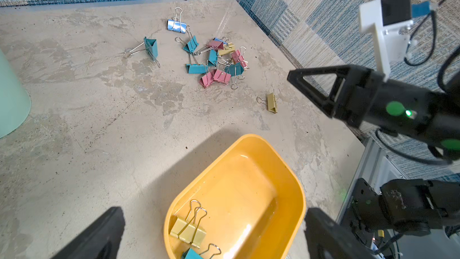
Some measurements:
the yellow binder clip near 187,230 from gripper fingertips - 9.4 in
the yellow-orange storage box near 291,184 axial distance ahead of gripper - 7.8 in
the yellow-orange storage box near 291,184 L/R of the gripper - right
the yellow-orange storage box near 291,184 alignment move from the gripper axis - 5.7 in to the right and 7.7 in down
